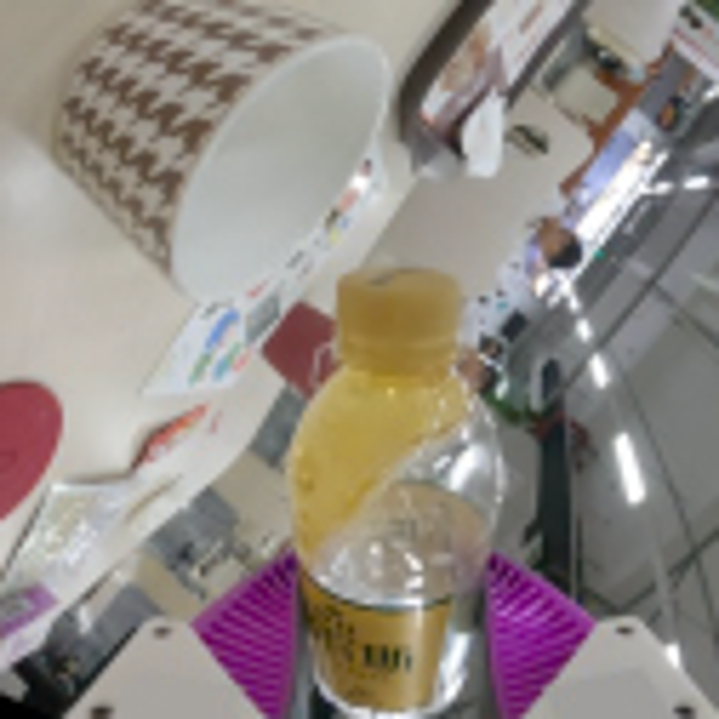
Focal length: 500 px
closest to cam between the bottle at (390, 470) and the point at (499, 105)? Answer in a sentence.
That's the bottle at (390, 470).
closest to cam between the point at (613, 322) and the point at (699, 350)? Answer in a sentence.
That's the point at (699, 350).
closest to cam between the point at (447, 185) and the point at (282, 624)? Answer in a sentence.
That's the point at (282, 624).
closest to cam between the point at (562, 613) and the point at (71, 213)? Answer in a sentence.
That's the point at (562, 613).
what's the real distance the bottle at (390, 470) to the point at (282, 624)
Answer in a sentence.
They're about 46 millimetres apart.
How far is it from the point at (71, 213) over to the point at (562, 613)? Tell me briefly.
Straight line: 176 millimetres.
